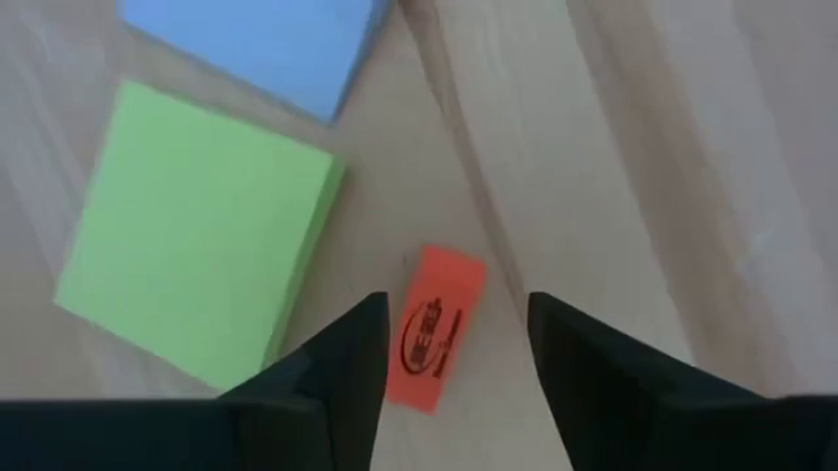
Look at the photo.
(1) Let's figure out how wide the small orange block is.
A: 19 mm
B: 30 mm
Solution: A: 19 mm
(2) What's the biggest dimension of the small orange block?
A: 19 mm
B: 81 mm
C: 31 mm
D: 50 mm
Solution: D: 50 mm
